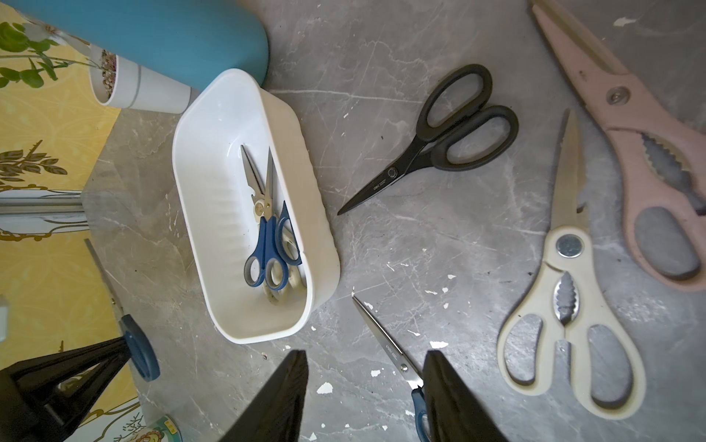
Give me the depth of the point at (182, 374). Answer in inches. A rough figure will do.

Maybe 18 in.

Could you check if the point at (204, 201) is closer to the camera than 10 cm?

nope

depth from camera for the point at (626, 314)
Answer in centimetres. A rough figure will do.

17 cm.

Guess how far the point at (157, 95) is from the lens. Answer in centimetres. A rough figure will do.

Around 34 cm.

